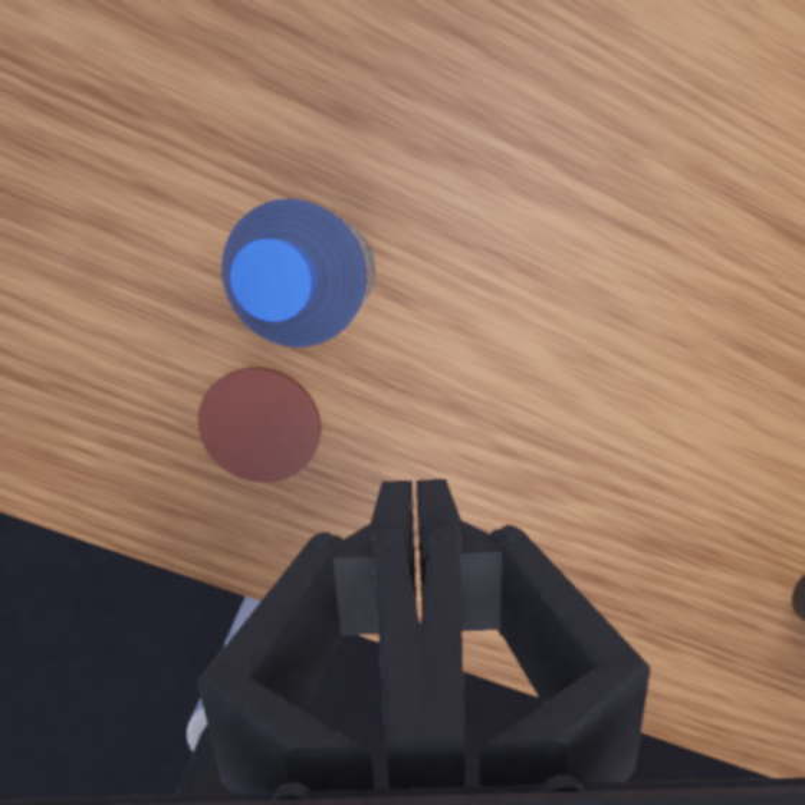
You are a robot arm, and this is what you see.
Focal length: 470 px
The TCP reaches the spot at 633,86 after a tool-frame translation of 130 mm to the right, 165 mm up and 194 mm forward.
To line the gripper up with the bottle seen at 292,276, it needs to move 45 mm to the left.
From the look of it, the bottle seen at 292,276 is 176 mm from the camera.
Relative to the end effector, the coaster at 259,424 falls on the left.
In the photo, the spot at 643,12 is found to the right of the gripper.
With the gripper as reference, the spot at 643,453 sits to the right.
In my own camera frame, to point at the bottle seen at 292,276 I have to go up.
